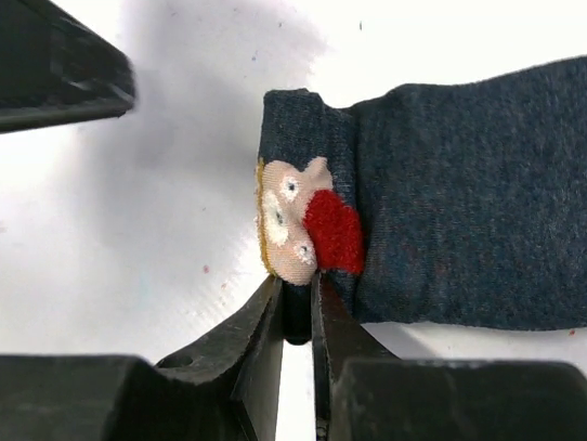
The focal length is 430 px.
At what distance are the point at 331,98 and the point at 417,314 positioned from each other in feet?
0.282

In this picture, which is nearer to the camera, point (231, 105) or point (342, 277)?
point (342, 277)

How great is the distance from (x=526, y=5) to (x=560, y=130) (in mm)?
46

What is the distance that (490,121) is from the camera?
0.410 ft

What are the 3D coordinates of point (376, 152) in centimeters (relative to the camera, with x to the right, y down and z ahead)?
(2.8, -2.3, 14.3)

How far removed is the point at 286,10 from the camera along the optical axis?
17.4 cm

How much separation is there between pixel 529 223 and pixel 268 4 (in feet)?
0.439

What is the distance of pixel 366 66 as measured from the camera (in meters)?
0.157

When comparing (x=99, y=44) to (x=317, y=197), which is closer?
(x=99, y=44)

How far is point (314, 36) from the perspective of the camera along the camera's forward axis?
168 millimetres

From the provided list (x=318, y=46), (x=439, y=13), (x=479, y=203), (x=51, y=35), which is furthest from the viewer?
(x=318, y=46)

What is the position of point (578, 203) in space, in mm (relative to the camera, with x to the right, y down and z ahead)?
(80, -5, 114)

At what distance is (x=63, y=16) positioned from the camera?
10.3 cm

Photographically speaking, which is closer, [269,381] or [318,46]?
[269,381]

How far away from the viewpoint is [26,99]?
0.102 metres

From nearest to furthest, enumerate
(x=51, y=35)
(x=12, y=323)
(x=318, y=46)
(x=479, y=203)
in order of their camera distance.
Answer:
(x=51, y=35) → (x=479, y=203) → (x=318, y=46) → (x=12, y=323)

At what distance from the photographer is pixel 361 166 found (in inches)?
5.72

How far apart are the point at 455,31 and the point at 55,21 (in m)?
0.119

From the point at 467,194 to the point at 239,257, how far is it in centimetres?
9.4

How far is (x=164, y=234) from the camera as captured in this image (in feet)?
0.651

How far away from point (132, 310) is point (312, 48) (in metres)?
0.144

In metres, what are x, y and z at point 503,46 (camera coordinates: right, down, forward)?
(0.068, -0.057, 0.135)

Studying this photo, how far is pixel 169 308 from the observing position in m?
0.195
